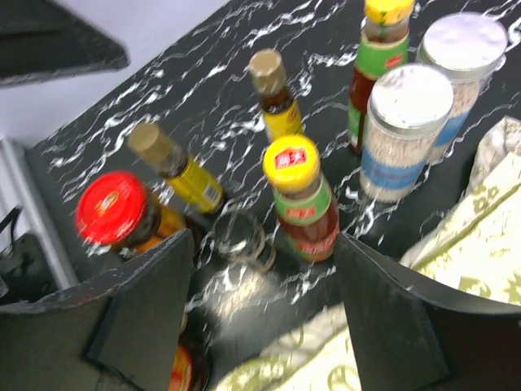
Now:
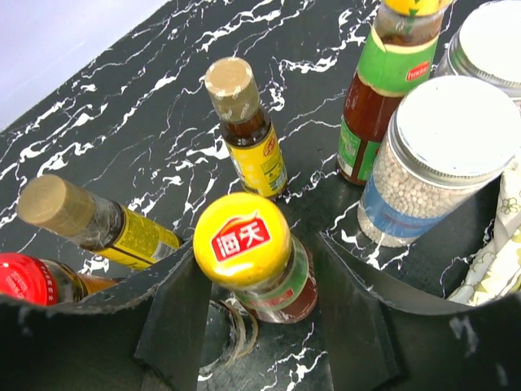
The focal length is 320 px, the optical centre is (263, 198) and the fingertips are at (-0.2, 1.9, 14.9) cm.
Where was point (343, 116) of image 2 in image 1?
[350, 98]
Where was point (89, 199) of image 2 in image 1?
[169, 141]
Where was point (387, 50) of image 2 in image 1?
[370, 47]
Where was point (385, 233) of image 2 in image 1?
[378, 190]
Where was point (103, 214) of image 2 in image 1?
[176, 152]
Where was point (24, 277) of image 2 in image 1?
[130, 187]
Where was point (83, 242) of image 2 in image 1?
[162, 170]
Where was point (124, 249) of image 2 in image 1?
[186, 180]
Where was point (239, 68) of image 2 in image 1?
[273, 56]
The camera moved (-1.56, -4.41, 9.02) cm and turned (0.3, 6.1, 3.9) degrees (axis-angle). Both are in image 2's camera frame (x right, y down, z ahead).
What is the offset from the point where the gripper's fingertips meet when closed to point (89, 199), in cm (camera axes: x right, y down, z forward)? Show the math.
In image 1: (169, 141)
Lens distortion: small
With the camera's turn undone = (169, 141) rotated by (-0.3, -6.1, -3.9) degrees = (127, 149)
Parallax in y = 149 − 199 = -50 px
Pixels from centre = 149 − 198 = -49 px
Depth = (focal length × move down − pixels from centre × move ahead) ÷ parallax = (320 × (-4.41) − (-49) × 9.02) ÷ (-50) = (-1411.2 − (-441.98)) ÷ (-50) = -969.22 ÷ (-50) = 19.4 cm
Right of the camera = (x − centre x) × depth ÷ focal length = (89 − 263) × 19.4 ÷ 320 = -10.5 cm
Down from the camera = (y − centre y) × depth ÷ focal length = (199 − 198) × 19.4 ÷ 320 = 0.1 cm
Offset = (right, down, depth) − fingertips = (-10.5, 0.1, 19.4) − (-0.2, 1.9, 14.9) = (-10.3, -1.8, 4.5) cm
If I closed now, would that point be between the fingertips? no
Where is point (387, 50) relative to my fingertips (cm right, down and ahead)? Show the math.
In image 1: (370, 47)
Lens distortion: small
With the camera's turn undone = (370, 47) rotated by (-0.3, -6.1, -3.9) degrees = (323, 48)
Parallax in x = 323 − 387 = -64 px
Pixels from centre = 323 − 263 = 60 px
Depth = (focal length × move right − pixels from centre × move ahead) ÷ parallax = (320 × (-1.56) − 60 × 9.02) ÷ (-64) = (-499.2 − 541.2) ÷ (-64) = -1040.4 ÷ (-64) = 16.3 cm
Right of the camera = (x − centre x) × depth ÷ focal length = (387 − 263) × 16.3 ÷ 320 = 6.3 cm
Down from the camera = (y − centre y) × depth ÷ focal length = (50 − 198) × 16.3 ÷ 320 = -7.5 cm
Offset = (right, down, depth) − fingertips = (6.3, -7.5, 16.3) − (-0.2, 1.9, 14.9) = (6.5, -9.4, 1.4) cm
If I closed now, would that point be between the fingertips? no
